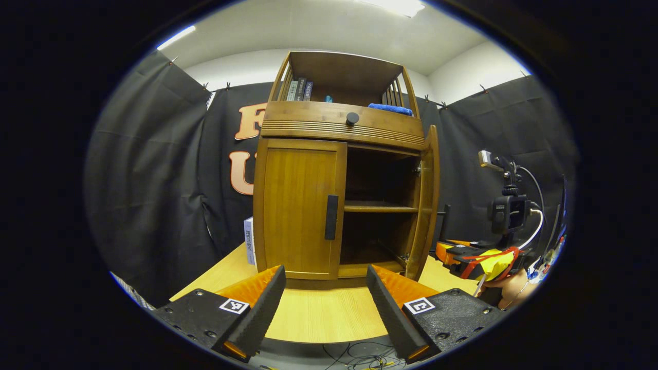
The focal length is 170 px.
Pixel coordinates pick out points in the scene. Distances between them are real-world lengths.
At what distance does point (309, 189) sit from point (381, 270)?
37.4cm

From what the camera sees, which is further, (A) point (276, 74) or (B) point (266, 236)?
(A) point (276, 74)

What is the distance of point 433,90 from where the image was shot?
110.4 cm

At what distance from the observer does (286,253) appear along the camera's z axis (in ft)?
1.580

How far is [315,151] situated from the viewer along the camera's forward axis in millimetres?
478

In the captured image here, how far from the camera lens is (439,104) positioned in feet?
3.371

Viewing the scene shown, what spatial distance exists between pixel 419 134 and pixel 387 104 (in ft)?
1.516

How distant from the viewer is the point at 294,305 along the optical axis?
1.334ft

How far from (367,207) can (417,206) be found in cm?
18.6

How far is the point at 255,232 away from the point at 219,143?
910mm

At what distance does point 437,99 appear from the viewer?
1.111 m

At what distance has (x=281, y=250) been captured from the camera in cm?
47.9

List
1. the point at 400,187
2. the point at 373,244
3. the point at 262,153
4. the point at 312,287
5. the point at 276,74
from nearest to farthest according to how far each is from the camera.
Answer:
the point at 262,153 < the point at 312,287 < the point at 400,187 < the point at 373,244 < the point at 276,74

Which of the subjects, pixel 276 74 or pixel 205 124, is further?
pixel 276 74

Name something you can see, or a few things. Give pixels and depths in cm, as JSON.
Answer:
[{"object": "black knob", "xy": [352, 118], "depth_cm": 45.0}, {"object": "black vertical handle", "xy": [331, 217], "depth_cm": 45.1}, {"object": "inner shelf", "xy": [380, 208], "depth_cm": 52.2}, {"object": "white book", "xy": [249, 240], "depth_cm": 65.8}, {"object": "wooden shoe cabinet", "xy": [329, 121], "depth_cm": 48.1}, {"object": "blue cloth", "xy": [390, 108], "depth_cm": 52.2}]

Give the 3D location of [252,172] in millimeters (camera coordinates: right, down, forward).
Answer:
(-494, -113, 998)

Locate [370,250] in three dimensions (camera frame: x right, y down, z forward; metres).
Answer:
(0.224, 0.369, 0.780)

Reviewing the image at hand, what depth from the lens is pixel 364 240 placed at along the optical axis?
907 mm
